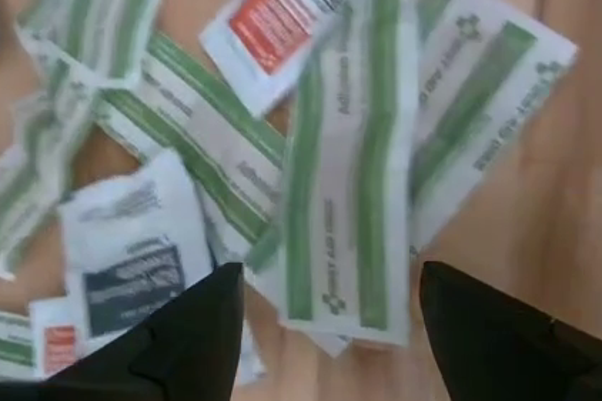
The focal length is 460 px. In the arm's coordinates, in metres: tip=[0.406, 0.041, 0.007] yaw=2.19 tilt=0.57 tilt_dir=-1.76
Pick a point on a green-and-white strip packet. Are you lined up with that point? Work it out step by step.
Green-and-white strip packet: pixel (351, 157)
Spot straight below the gripper: (348, 274)
Gap right in the picture ≈ 0.001 m
Gap up in the picture ≈ 0.029 m
Picture right, in the arm's axes = (cos(yaw), sin(yaw)) = (cos(2.19), sin(2.19)) = (-0.580, 0.814)
Picture up, in the arm's axes = (-sin(yaw), cos(yaw)) = (-0.814, -0.580)
Move = gap right × picture right + gap up × picture up = 0.001 × (-0.580, 0.814) + 0.029 × (-0.814, -0.580) = (-0.024, -0.016) m
Goal = tip + move = (0.406, 0.041) + (-0.024, -0.016) = (0.382, 0.025) m
Distance to move = √((-0.024)² + (-0.016)²) = 0.029 m
Lined up (within 0.02 m)? 0.029 ≥ 0.02, so no
